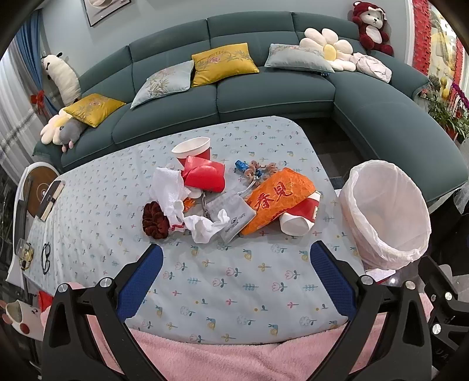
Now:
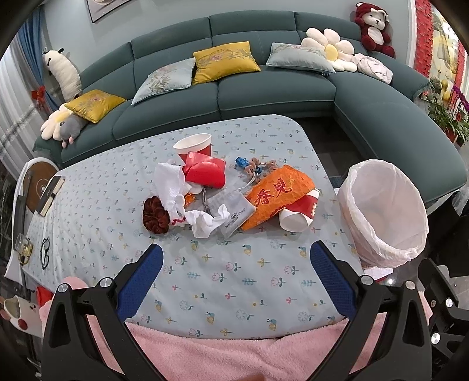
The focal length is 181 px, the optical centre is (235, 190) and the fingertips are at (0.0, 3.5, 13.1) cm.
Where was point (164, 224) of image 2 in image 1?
[163, 229]
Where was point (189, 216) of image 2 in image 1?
[188, 221]
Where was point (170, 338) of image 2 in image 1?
[171, 344]
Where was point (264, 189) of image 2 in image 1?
[264, 192]
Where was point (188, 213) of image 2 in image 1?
[187, 218]
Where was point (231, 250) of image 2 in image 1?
[232, 255]
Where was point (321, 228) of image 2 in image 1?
[322, 231]
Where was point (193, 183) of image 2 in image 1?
[192, 187]
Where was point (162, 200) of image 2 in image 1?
[161, 206]
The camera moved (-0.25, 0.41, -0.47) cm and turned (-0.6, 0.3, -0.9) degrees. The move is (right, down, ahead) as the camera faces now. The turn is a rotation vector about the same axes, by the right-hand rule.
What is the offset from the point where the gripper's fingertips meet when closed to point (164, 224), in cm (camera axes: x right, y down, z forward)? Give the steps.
Same point in image 1: (163, 229)
Lens distortion: small
Corrected for the turn = (163, 229) rotated by (0.6, -0.3, 0.9) degrees = (161, 226)
Parallax in x = 161 - 164 = -3 px, too small to triangulate
Depth: about 33.1 cm
Right of the camera: about -13.9 cm
Down from the camera: about 6.5 cm
Offset = (right, down, depth) - fingertips = (-13.9, 6.5, 33.1) - (0.0, 3.5, 13.1) = (-13.9, 3.0, 20.0) cm
If I closed now, would that point be between the fingertips? no
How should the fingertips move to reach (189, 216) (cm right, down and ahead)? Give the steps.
Same point in image 1: (188, 221)
Lens distortion: small
Corrected for the turn = (188, 221) rotated by (0.6, -0.3, 0.9) degrees = (187, 218)
Parallax in x = 187 - 189 = -2 px, too small to triangulate
Depth: about 28.0 cm
Right of the camera: about -7.3 cm
Down from the camera: about 4.0 cm
Offset = (right, down, depth) - fingertips = (-7.3, 4.0, 28.0) - (0.0, 3.5, 13.1) = (-7.3, 0.5, 14.9) cm
If I closed now, would that point be between the fingertips? no
